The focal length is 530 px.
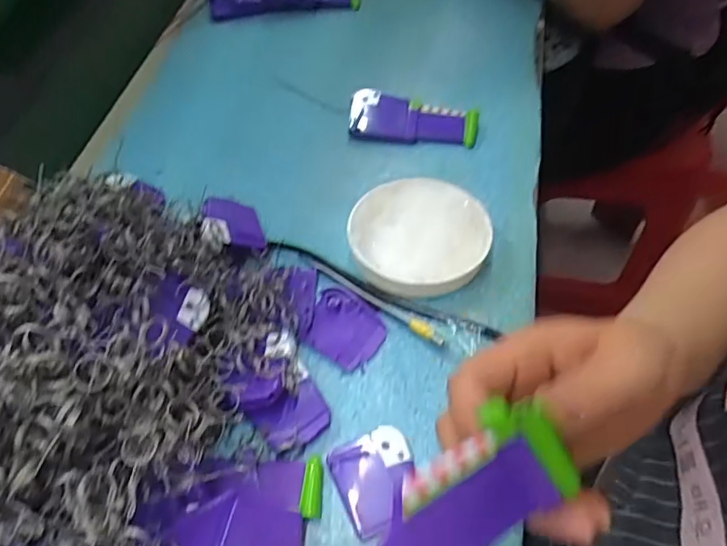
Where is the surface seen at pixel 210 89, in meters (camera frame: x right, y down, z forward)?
(-0.166, -0.195, 0.570)

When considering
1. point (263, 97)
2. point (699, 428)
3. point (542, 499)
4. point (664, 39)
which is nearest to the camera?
point (542, 499)

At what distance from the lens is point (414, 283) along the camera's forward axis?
0.390 meters

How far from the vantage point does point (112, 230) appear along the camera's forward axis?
30.5 cm

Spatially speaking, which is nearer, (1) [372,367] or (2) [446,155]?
(1) [372,367]

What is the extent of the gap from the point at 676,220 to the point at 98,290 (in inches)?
38.23

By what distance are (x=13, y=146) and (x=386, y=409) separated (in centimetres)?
92.5

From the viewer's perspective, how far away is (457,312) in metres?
0.397

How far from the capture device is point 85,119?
3.367 feet

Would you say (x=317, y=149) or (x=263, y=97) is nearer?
(x=317, y=149)

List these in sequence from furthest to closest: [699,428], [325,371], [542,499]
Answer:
[325,371] → [699,428] → [542,499]

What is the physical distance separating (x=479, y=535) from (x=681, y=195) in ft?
3.013

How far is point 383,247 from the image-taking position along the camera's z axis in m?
0.415

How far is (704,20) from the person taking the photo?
69.4 cm

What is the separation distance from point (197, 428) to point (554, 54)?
0.701 m

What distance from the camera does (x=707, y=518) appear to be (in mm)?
291

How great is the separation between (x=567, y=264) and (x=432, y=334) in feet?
3.630

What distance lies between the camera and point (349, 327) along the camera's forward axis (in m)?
0.392

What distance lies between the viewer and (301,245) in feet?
1.453

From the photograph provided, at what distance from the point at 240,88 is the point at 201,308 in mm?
329

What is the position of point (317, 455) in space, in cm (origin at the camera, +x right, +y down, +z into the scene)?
(-3.1, 12.0, 33.7)

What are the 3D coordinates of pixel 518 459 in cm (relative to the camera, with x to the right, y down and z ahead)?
(5.5, 6.8, 19.6)
